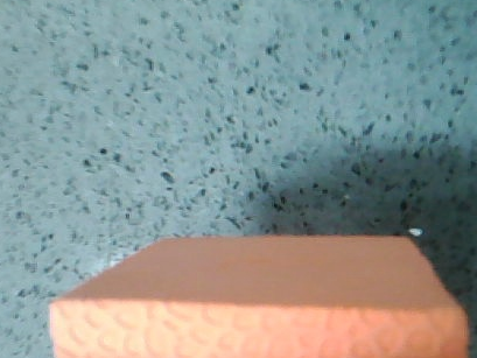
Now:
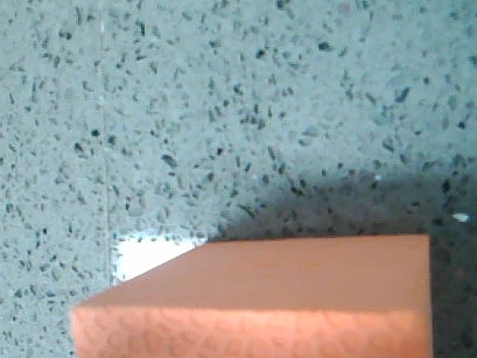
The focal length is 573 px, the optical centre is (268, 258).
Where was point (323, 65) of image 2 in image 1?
[303, 102]
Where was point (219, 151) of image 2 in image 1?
[212, 170]
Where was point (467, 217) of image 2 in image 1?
[420, 232]
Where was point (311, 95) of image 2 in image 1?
[293, 125]
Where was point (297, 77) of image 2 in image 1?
[281, 111]
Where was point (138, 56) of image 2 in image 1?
[145, 87]
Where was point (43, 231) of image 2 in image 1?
[49, 236]
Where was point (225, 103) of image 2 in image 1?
[219, 129]
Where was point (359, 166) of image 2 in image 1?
[331, 186]
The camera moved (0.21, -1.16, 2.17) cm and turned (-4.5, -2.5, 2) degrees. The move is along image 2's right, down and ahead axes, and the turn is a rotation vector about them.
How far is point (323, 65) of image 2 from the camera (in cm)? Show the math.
In image 1: (303, 102)
Lens distortion: small
Corrected for the turn = (303, 102) rotated by (4.5, 2.5, -2) degrees = (323, 50)
Parallax in y = 50 − 65 = -15 px
Pixels from centre = 50 − 258 = -208 px
Depth = (focal length × move down − pixels from centre × move ahead) / parallax = (573 × (-1.16) − (-208) × 2.17) / (-15) = (-664.68 − (-451.36)) / (-15) = -213.32 / (-15) = 14.2 cm
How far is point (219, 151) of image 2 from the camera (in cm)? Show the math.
In image 1: (212, 170)
Lens distortion: small
Corrected for the turn = (212, 170) rotated by (4.5, 2.5, -2) degrees = (233, 125)
Parallax in y = 125 − 151 = -26 px
Pixels from centre = 125 − 258 = -133 px
Depth = (focal length × move down − pixels from centre × move ahead) / parallax = (573 × (-1.16) − (-133) × 2.17) / (-26) = (-664.68 − (-288.61)) / (-26) = -376.07 / (-26) = 14.5 cm
